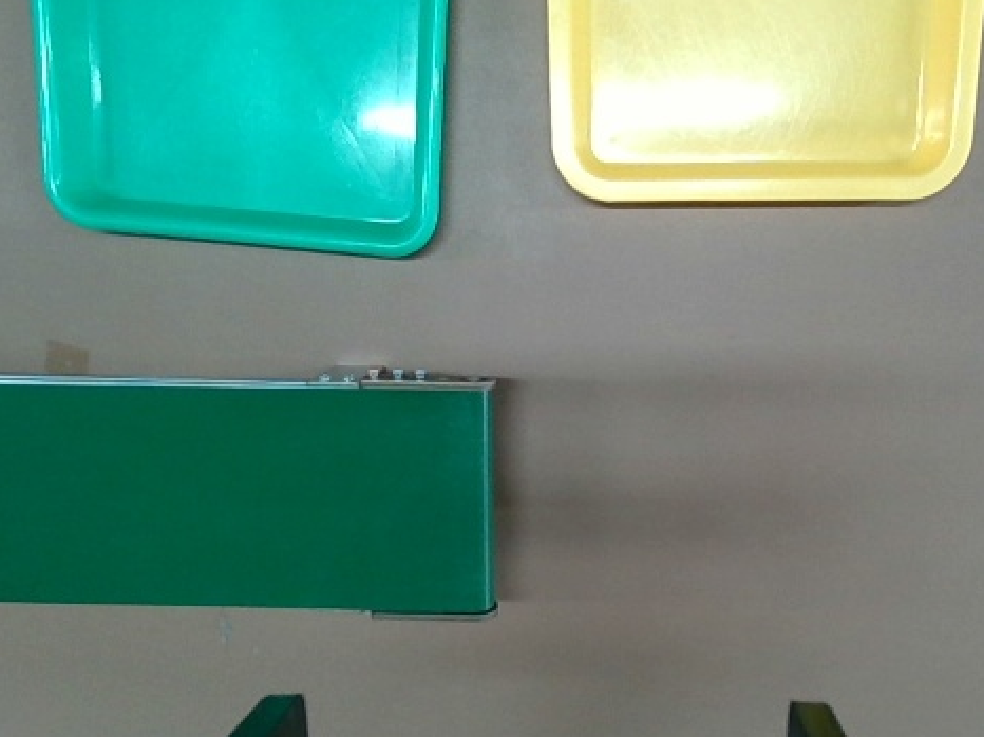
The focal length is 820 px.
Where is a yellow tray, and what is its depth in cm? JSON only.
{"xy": [761, 51], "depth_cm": 52.2}
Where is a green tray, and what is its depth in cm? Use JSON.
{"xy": [246, 72], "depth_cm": 52.6}
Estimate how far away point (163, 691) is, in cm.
62.9
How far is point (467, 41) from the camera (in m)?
0.521
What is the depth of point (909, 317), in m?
0.561
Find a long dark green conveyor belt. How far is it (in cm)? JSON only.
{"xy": [205, 495], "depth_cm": 51.9}
